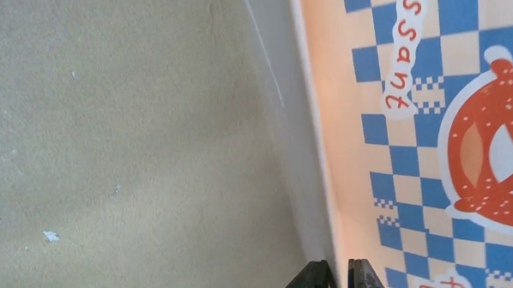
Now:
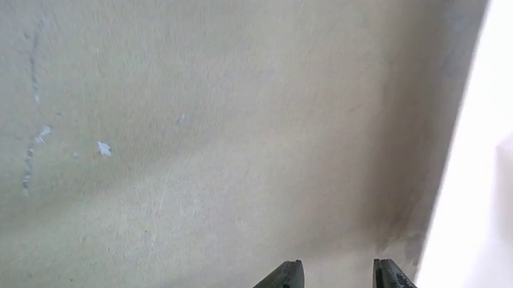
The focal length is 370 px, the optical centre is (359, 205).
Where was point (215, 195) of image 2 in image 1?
[175, 246]
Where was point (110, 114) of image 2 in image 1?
[45, 205]
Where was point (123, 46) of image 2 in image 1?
[35, 142]
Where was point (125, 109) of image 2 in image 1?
[59, 196]
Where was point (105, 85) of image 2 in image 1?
[31, 182]
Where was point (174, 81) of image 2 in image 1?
[98, 157]
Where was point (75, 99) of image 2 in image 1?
[8, 202]
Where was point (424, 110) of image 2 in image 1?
hidden
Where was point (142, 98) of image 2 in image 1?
[72, 182]
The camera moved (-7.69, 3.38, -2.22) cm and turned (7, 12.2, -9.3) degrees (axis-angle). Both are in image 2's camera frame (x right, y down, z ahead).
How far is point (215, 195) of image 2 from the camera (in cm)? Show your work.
Match in image 1: (175, 246)
Lens distortion: small
Corrected for the turn = (175, 246) rotated by (-7, -12.2, 9.3) degrees = (49, 259)
Disparity in x = 49 − 215 = -166 px
Pixels from centre = 49 − 359 = -310 px
Depth = (focal length × move right − pixels from centre × move ahead) / disparity = (370 × (-7.69) − (-310) × (-2.22)) / (-166) = (-2845.3 − 688.2) / (-166) = -3533.5 / (-166) = 21.3 cm
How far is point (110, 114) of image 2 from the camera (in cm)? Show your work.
Match in image 1: (45, 205)
Lens distortion: small
Corrected for the turn = (45, 205) rotated by (-7, -12.2, 9.3) degrees = (-121, 185)
Disparity in x = -121 − 110 = -231 px
Pixels from centre = -121 − 359 = -480 px
Depth = (focal length × move right − pixels from centre × move ahead) / disparity = (370 × (-7.69) − (-480) × (-2.22)) / (-231) = (-2845.3 − 1065.6) / (-231) = -3910.9 / (-231) = 16.9 cm
